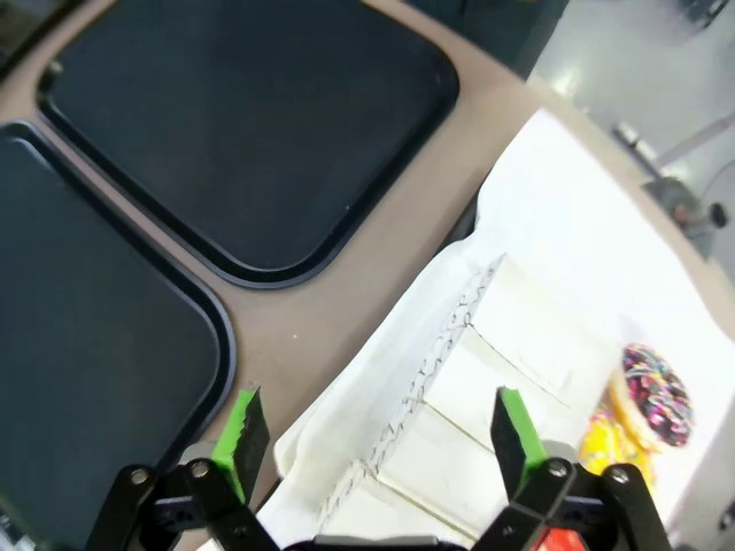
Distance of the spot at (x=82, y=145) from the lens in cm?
28.0
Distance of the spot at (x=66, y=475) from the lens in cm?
23.7
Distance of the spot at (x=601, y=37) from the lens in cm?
130.4
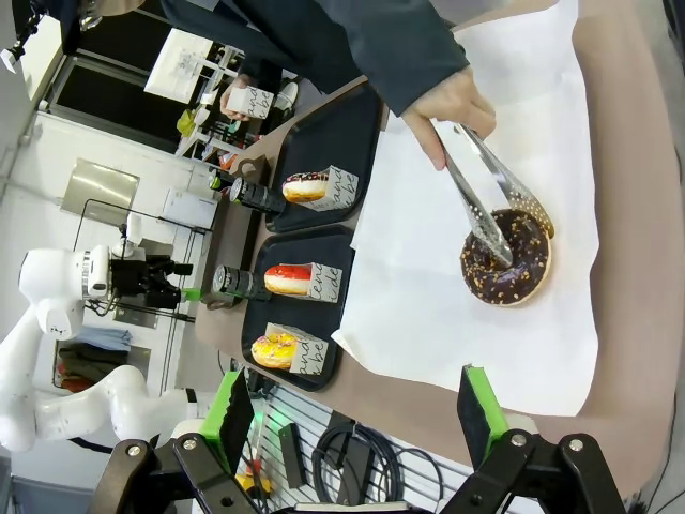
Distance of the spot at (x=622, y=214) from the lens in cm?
28.0
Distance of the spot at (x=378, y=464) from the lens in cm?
64.0
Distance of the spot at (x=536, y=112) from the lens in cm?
35.6
